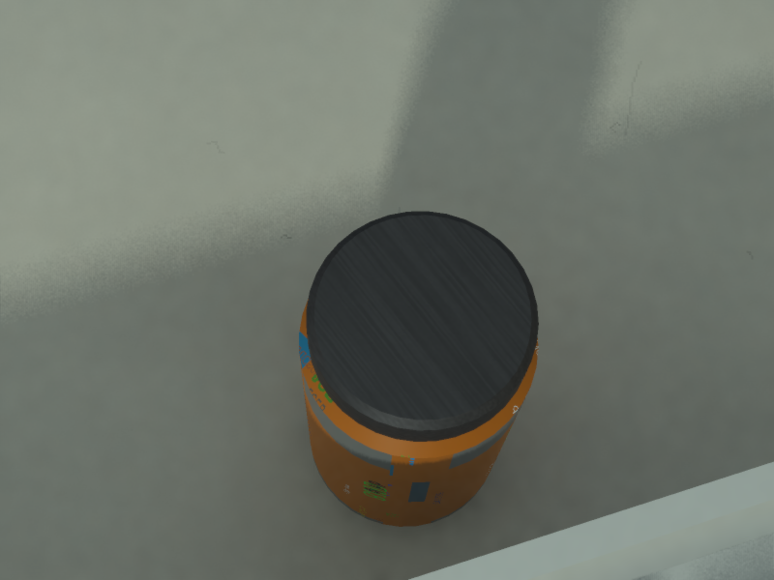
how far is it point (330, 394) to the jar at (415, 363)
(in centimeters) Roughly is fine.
approx. 2cm
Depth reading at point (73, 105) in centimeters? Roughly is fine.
approx. 46cm
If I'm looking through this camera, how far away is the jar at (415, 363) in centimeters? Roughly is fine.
approx. 30cm
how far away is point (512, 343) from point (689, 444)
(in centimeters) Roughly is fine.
approx. 14cm
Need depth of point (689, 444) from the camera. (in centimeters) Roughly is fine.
approx. 42cm
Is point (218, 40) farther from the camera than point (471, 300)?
yes
